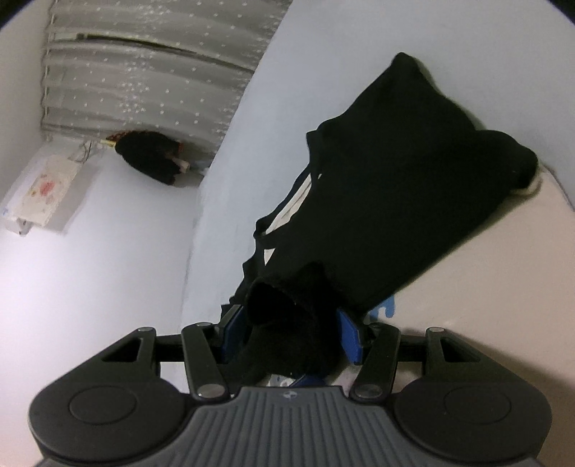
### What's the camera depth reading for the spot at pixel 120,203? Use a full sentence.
The camera sees the spot at pixel 120,203 at a depth of 7.1 feet.

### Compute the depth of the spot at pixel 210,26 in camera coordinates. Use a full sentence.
The distance between the lens and the spot at pixel 210,26 is 5.0 feet.

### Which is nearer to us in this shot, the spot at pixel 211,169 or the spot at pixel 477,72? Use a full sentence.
Of the spot at pixel 211,169 and the spot at pixel 477,72, the shallower in depth is the spot at pixel 477,72.

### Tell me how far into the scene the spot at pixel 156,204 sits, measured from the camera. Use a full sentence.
The image puts the spot at pixel 156,204 at a depth of 7.7 feet.

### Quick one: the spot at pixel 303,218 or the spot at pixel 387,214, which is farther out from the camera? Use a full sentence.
Out of the spot at pixel 387,214 and the spot at pixel 303,218, the one further from the camera is the spot at pixel 303,218.

